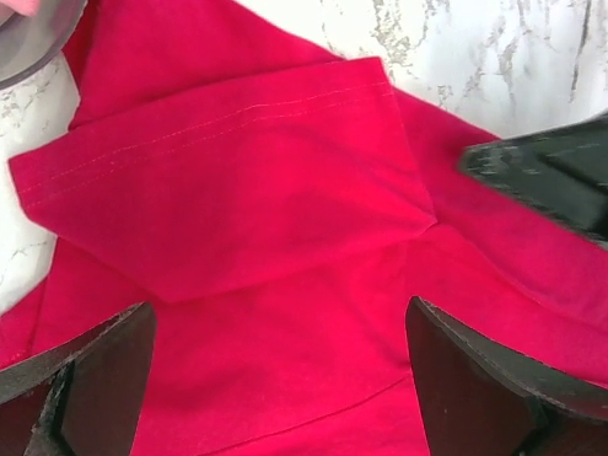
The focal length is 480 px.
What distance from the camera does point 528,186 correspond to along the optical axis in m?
0.239

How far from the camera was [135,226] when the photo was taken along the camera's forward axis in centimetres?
21.4

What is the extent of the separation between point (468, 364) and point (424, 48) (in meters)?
0.257

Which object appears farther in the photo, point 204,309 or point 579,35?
point 579,35

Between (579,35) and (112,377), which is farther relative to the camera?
(579,35)

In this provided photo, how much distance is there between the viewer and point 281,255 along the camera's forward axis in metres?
0.243

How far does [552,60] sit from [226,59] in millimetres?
258

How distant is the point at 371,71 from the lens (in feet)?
0.872

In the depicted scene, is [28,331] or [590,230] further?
[590,230]

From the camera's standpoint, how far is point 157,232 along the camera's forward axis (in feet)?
0.717

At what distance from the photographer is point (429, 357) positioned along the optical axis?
0.124 m

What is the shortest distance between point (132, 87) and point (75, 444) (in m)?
0.163

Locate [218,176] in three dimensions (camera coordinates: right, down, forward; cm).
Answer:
(-4.2, -2.5, 23.3)

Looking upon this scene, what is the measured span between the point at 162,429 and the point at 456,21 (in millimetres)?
301

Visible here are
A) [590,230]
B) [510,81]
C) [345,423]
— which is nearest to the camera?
[590,230]

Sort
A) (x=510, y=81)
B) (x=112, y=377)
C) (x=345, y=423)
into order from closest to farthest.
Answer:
(x=112, y=377), (x=345, y=423), (x=510, y=81)

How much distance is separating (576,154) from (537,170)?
18 mm

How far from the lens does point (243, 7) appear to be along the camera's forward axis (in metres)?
0.241

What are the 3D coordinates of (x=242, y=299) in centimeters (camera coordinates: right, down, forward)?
(-3.1, 3.6, 24.2)

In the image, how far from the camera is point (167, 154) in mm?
223

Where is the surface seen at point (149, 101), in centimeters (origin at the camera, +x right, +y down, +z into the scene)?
(-7.0, -5.7, 21.8)

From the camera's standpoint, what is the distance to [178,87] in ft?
0.745

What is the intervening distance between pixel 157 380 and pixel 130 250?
2.46 inches
